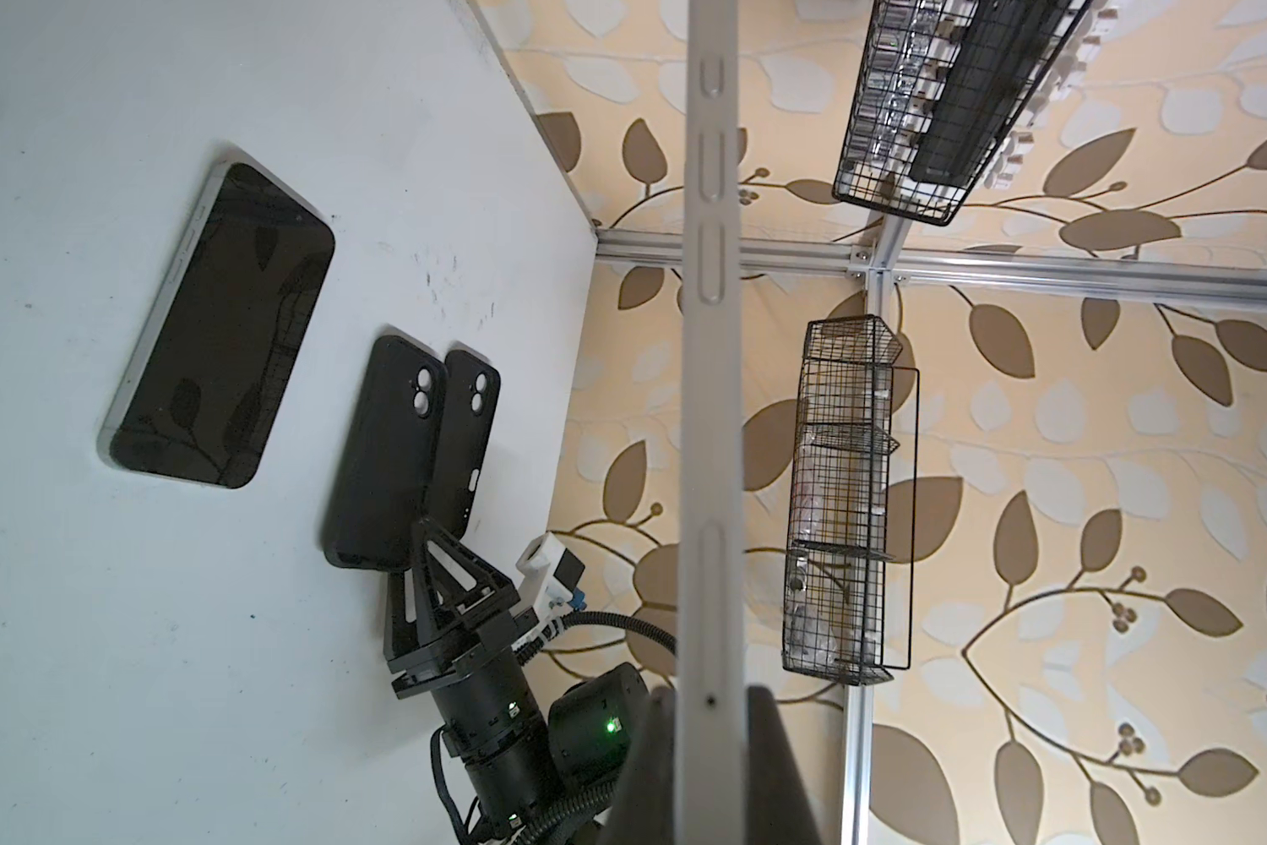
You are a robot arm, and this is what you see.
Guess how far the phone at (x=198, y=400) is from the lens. The camera is 27.1 cm from the phone at (x=198, y=400).
